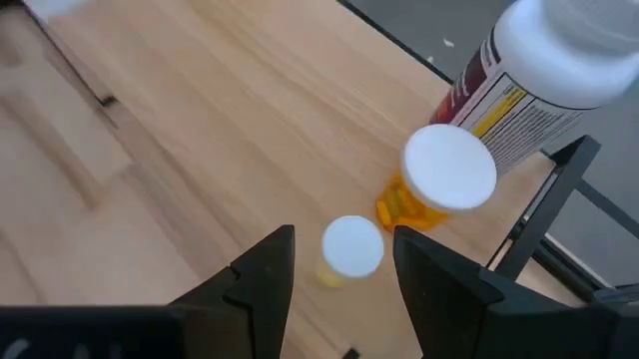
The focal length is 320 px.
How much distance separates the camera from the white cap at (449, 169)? 0.152 m
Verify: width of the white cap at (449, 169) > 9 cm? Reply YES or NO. NO
